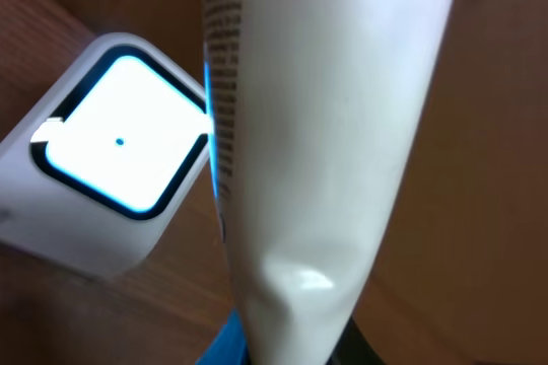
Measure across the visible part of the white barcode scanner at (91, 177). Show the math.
Actual span ≈ 14.5 cm
Opposite edges: (28, 250), (184, 72)
Apparent span = √((184 − 28)² + (250 − 72)²) = 237 px
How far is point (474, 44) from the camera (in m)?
0.22
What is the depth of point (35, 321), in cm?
19.1
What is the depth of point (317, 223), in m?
0.06
